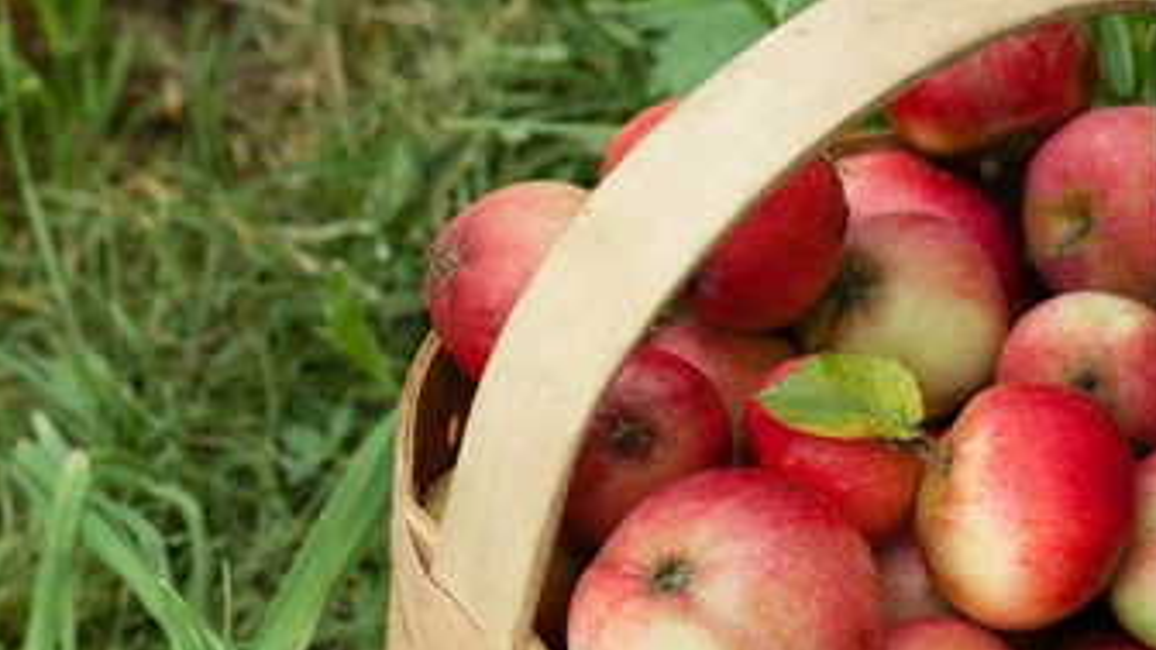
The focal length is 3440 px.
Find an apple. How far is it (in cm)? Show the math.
Position in the image: (727, 613)
Endpoints: (569, 644), (879, 586)
Size in pixels = √((879 − 569)² + (644 − 586)²) = 315 px
Actual size ≈ 7.5 cm
Distance = focal length × actual size / size in pixels = 3440 × 7.5 / 315 = 81.9 cm
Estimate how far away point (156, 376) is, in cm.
112.2
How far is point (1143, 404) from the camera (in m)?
0.889
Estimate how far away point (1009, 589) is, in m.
0.839
